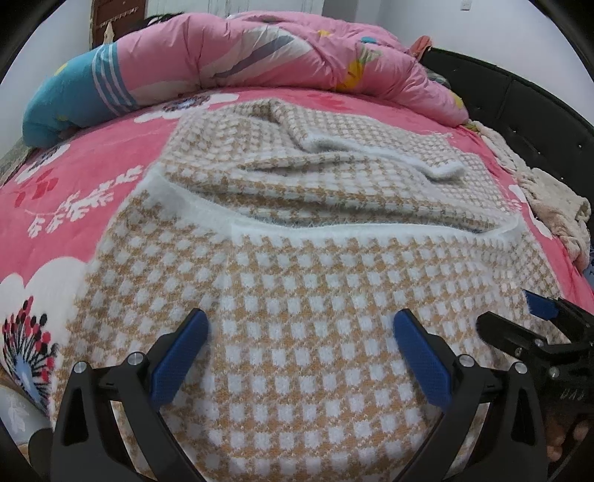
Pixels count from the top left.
Input: Which sits in front relative to the camera, the spot at [309, 295] or the spot at [276, 82]?
Output: spot at [309, 295]
Input: In this photo, does the spot at [466, 218] lie less than 0.4 metres from the point the shot was taken from?
Output: Yep.
Input: Tell me the distance from the camera to the spot at [409, 371]. Give it in m.
Output: 0.087
Input: Please tell me the depth of the spot at [442, 277] as seen from the camera. Give it in m.
Output: 0.122
Input: Tell me the distance from the viewpoint to the spot at [333, 323]. Give it in m.
Output: 0.105
